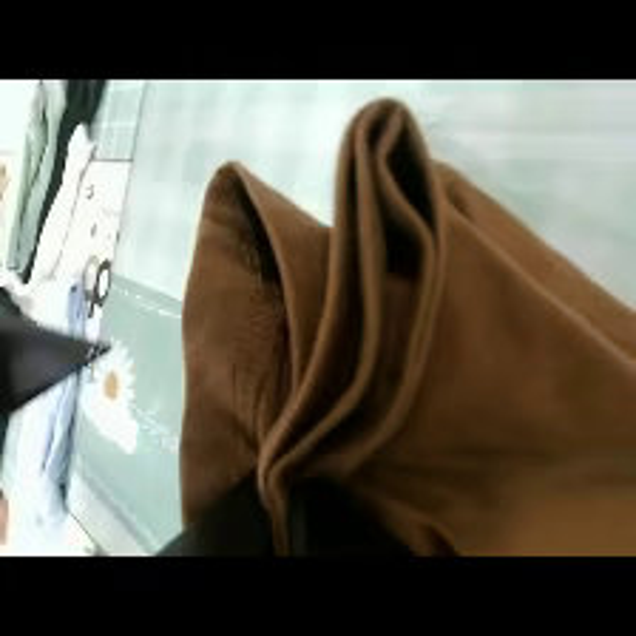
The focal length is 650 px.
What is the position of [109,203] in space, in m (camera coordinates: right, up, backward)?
(-0.219, 0.198, -0.856)

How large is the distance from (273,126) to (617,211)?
0.326 meters

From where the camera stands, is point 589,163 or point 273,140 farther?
point 273,140

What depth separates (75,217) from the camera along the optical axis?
952 mm

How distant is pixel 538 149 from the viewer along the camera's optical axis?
1.221 ft

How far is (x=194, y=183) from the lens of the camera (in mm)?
682

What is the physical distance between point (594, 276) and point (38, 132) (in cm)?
96.2

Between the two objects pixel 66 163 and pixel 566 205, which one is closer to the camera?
pixel 566 205

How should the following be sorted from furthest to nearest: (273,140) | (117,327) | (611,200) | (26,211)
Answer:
(26,211)
(117,327)
(273,140)
(611,200)

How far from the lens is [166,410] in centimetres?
68.6

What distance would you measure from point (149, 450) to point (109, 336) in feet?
0.601

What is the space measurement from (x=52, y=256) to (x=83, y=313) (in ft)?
0.586

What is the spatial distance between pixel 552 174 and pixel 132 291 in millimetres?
529

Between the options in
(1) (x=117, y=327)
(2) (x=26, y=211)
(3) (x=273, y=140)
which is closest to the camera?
(3) (x=273, y=140)

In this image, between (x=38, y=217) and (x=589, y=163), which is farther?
(x=38, y=217)

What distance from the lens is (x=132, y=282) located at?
78.2 centimetres

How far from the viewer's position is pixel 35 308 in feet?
3.474

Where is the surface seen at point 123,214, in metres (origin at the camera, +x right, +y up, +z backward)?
(-0.192, 0.175, -0.817)

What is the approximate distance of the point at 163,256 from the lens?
0.723m

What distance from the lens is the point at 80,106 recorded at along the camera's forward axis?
0.970 m

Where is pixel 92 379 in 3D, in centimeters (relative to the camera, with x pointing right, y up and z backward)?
(-24.1, -3.4, -85.2)

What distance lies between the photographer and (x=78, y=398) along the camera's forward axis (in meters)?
0.884

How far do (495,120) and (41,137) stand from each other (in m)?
0.854
